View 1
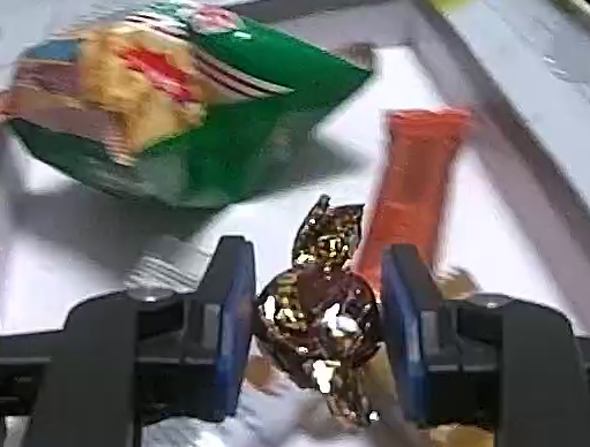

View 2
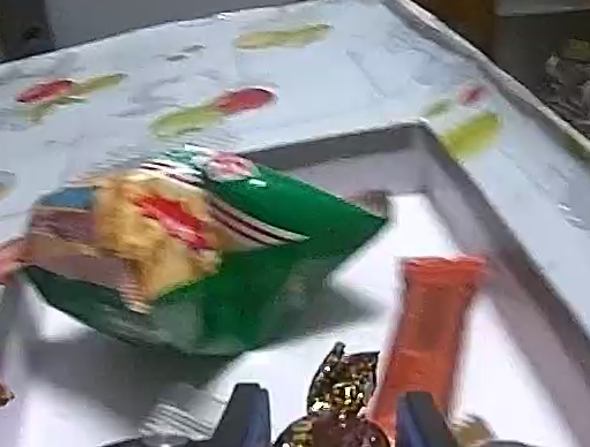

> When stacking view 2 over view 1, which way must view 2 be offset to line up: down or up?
up
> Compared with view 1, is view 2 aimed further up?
yes
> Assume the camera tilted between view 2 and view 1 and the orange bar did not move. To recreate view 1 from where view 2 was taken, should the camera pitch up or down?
down
